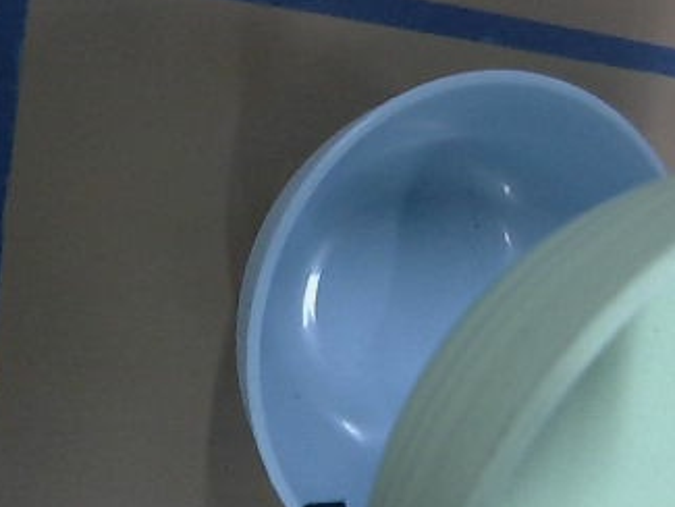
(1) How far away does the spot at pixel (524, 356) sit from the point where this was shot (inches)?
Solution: Approximately 4.8 in.
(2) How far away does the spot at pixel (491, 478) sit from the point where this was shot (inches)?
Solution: Approximately 4.4 in.
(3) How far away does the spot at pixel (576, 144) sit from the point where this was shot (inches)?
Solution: Approximately 10.4 in.
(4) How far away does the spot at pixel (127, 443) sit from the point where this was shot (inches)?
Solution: Approximately 10.6 in.
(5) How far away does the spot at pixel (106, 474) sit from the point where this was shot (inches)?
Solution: Approximately 10.6 in.
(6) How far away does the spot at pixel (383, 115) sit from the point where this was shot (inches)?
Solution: Approximately 9.0 in.
